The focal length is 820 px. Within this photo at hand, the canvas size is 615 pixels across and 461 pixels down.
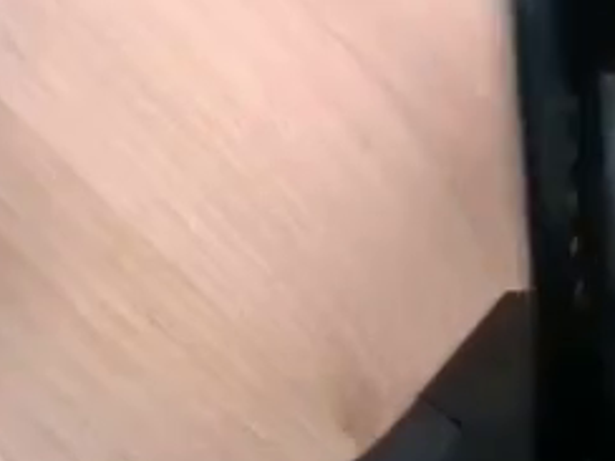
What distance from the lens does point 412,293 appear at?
14.3 centimetres

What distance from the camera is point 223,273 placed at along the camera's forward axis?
15.1 centimetres

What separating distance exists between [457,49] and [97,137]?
6.5 centimetres

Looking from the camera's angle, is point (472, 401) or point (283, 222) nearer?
point (472, 401)

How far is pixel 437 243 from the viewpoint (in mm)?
141

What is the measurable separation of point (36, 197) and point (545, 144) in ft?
0.334

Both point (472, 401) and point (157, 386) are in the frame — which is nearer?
point (472, 401)

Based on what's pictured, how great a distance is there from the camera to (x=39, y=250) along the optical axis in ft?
0.520

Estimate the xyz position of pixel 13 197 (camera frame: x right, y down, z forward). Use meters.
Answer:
(-0.051, -0.006, 0.159)

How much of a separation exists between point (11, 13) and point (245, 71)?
0.142 feet

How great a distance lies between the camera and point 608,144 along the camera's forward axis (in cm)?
12.1

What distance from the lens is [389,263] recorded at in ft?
0.471

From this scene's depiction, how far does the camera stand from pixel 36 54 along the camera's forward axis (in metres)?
0.155

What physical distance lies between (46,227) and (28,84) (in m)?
0.026

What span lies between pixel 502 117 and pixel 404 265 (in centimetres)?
3.1

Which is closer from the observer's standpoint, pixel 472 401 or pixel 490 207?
pixel 472 401

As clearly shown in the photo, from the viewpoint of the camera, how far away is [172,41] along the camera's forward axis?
14.9 centimetres

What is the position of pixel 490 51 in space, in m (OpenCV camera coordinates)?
(0.031, -0.031, 0.136)

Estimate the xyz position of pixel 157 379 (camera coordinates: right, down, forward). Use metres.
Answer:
(-0.026, 0.026, 0.156)

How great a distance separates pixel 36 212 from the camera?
0.158 m

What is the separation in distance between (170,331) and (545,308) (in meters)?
0.083
